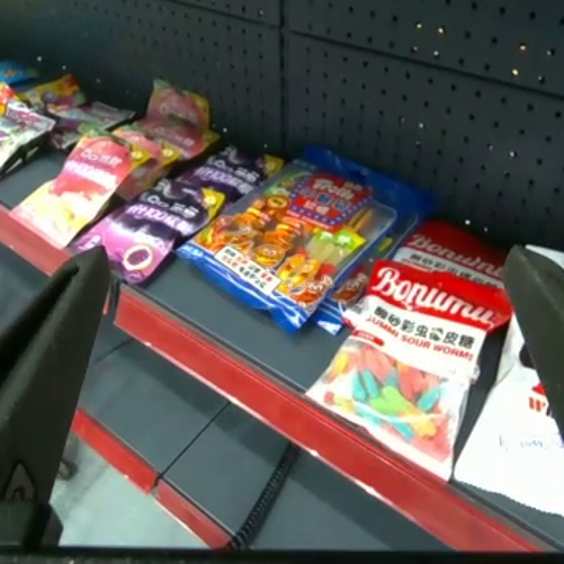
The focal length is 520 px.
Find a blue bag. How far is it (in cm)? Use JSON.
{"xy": [304, 220], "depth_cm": 55.4}
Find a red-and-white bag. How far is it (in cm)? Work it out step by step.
Location: (415, 339)
Opposite edges: (349, 337), (471, 383)
Size in pixels = √((471 − 349)² + (383 − 337)²) = 130 px
Real size ≈ 10.3 cm
Distance = focal length × real size ÷ size in pixels = 520 × 10.3 ÷ 130 = 41.2 cm
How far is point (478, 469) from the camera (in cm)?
38.9
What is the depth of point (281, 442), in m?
0.849
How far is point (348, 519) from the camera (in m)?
0.765
